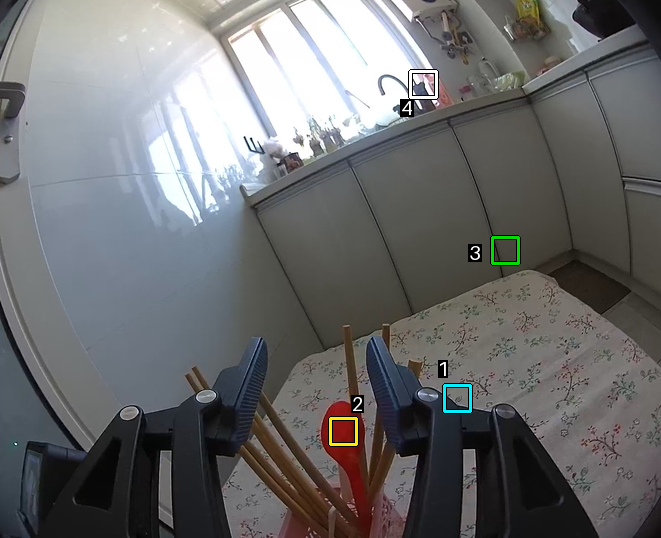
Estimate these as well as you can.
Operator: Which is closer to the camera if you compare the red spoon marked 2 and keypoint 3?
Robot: The closer one is the red spoon marked 2.
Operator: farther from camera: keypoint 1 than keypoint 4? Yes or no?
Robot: no
